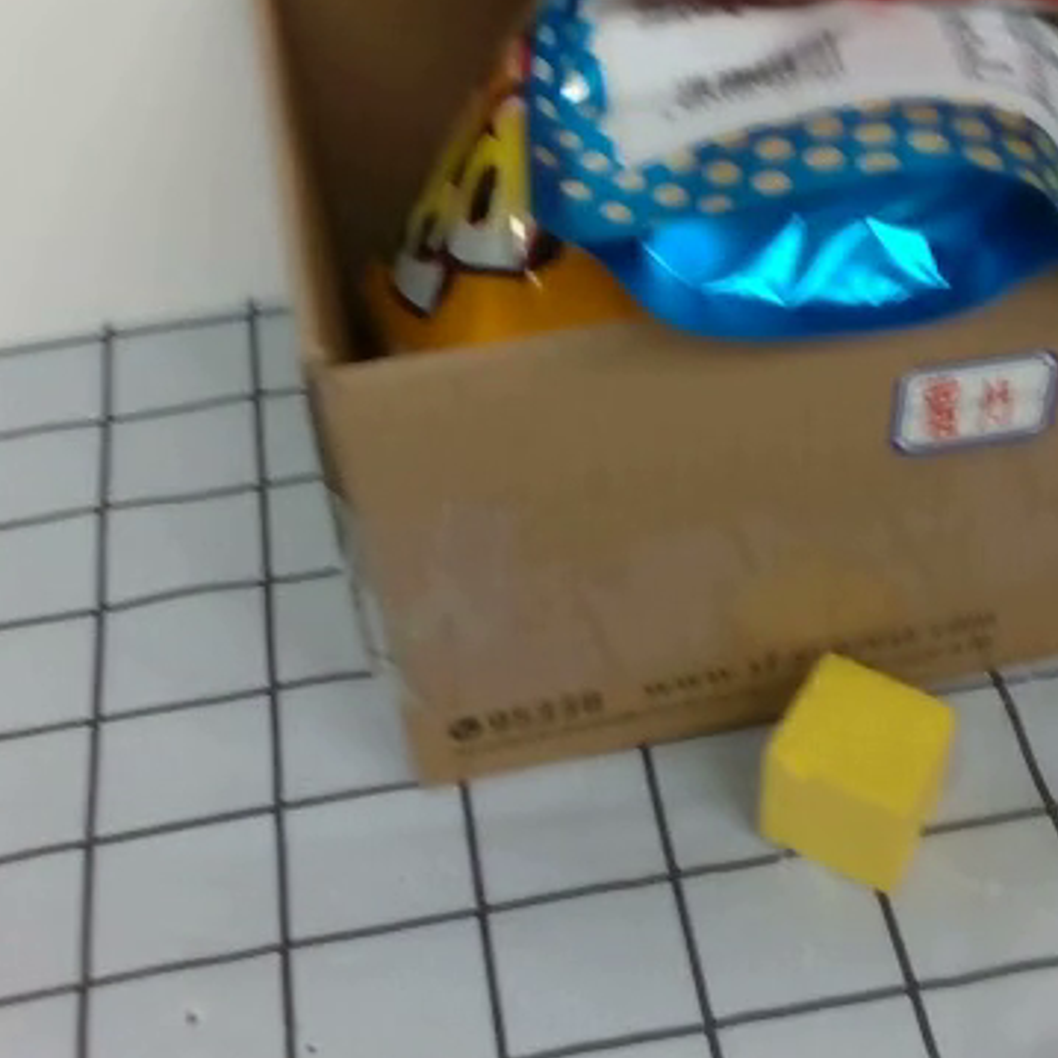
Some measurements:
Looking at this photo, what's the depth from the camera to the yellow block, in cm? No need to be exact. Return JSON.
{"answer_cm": 43}
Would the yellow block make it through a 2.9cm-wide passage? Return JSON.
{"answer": false}
